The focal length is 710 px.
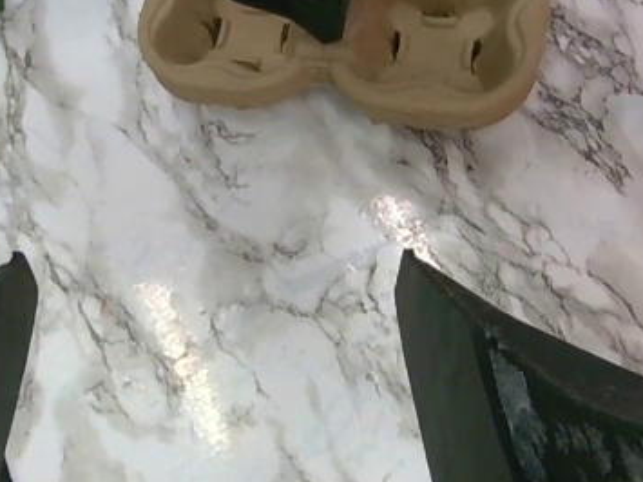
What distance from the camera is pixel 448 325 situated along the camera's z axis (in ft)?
0.385

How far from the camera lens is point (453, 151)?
408 mm

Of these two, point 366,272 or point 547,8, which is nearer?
point 547,8

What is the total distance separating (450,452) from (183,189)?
0.335m

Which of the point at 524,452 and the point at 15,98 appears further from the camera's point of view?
the point at 15,98

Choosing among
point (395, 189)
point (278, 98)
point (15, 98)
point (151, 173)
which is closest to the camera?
point (278, 98)

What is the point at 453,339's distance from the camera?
0.114 meters

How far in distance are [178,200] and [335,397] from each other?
5.88 inches

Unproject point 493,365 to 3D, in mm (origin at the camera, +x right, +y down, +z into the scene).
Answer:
(22, 16, 98)

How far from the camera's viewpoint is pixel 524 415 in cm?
8.8

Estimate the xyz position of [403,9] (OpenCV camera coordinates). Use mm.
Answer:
(46, -131, 403)

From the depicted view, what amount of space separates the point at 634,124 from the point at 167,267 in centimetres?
27.2

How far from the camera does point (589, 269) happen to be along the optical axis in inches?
15.07

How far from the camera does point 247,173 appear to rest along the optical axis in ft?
1.399

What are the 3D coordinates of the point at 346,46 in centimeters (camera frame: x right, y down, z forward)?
(1.3, -10.0, 36.3)

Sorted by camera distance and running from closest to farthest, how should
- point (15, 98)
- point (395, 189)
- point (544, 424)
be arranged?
point (544, 424) → point (395, 189) → point (15, 98)

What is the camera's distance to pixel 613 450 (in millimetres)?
68

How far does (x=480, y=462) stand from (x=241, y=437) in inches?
12.02

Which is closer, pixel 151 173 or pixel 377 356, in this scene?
pixel 377 356

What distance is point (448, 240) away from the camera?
39.8cm

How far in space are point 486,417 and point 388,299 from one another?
296 mm

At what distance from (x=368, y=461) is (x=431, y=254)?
11.3cm

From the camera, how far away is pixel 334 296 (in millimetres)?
401
